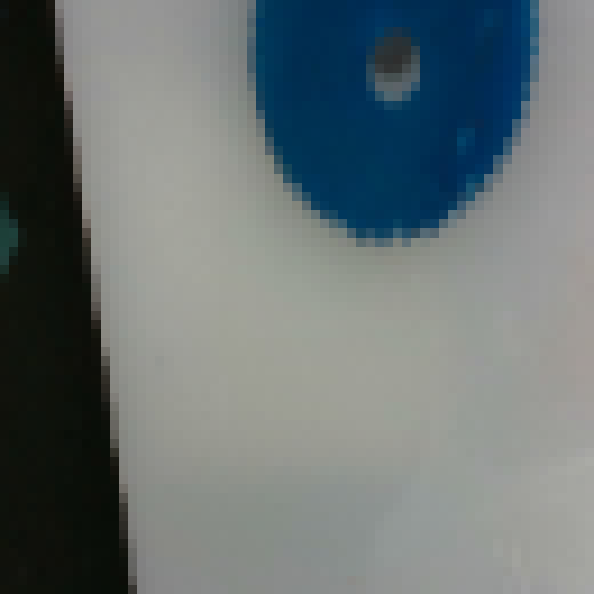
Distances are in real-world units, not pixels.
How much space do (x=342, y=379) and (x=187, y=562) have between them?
6.17 inches

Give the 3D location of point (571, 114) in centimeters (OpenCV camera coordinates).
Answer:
(11.2, -7.5, 26.1)

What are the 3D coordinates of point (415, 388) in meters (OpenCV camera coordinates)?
(0.056, 0.043, 0.321)

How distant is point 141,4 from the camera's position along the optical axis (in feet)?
0.907

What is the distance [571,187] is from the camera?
0.273 m

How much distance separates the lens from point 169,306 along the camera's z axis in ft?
1.080

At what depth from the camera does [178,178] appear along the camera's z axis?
30.8 cm

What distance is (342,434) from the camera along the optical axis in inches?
13.22

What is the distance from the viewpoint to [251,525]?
1.200 feet

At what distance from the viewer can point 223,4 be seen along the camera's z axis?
271 millimetres

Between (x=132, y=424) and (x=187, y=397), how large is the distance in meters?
0.039

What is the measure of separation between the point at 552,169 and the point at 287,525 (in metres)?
0.229

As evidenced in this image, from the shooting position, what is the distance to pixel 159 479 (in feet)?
1.201

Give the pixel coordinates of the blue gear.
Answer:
(397,68)
